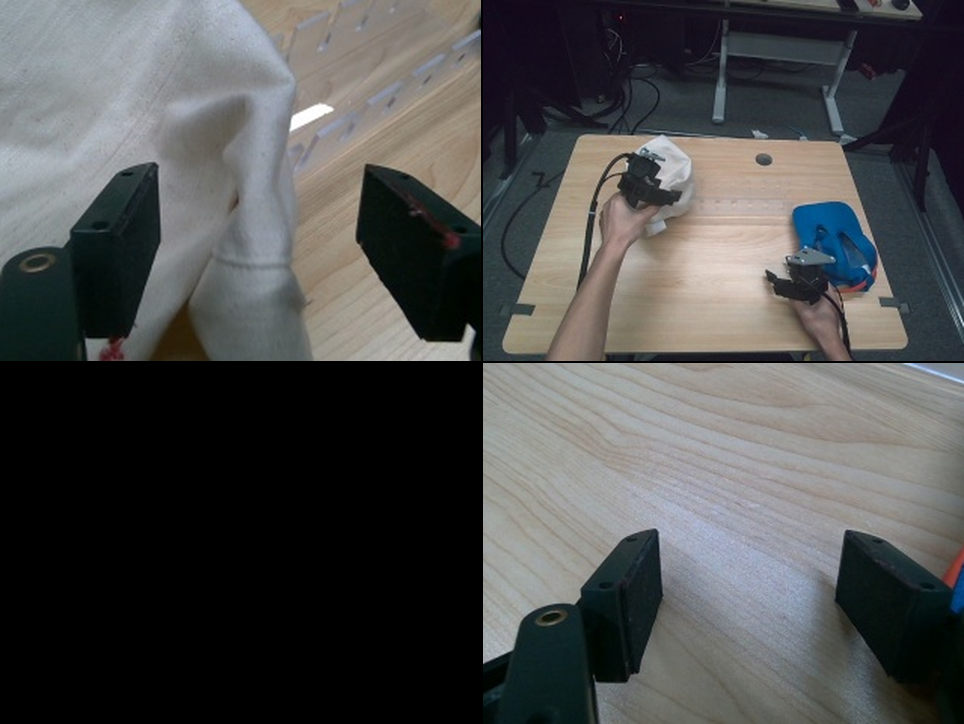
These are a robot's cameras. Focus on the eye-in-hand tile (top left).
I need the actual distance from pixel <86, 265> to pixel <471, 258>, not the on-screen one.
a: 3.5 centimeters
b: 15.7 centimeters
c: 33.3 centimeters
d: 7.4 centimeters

d

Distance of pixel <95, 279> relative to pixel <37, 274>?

1.2 centimeters.

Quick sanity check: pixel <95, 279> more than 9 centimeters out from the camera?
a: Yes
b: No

b

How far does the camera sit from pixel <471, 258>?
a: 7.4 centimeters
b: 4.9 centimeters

a

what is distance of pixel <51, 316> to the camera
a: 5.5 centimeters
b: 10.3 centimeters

a

